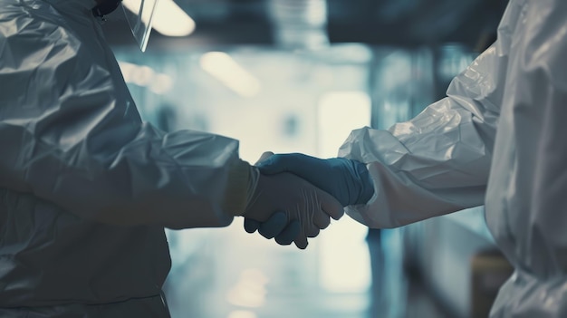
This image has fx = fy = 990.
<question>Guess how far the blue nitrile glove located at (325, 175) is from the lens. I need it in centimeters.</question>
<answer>I'd say 160.7cm.</answer>
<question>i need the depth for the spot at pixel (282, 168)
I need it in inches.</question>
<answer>About 60.3in.</answer>
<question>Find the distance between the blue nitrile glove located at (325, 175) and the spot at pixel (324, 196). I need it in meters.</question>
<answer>Around 0.061m, point to point.</answer>
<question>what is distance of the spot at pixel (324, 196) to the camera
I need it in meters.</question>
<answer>About 1.554m from the camera.</answer>
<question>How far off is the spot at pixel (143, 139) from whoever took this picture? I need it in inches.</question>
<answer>Roughly 52.0in.</answer>
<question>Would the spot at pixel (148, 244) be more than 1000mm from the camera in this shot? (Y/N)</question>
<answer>Y</answer>
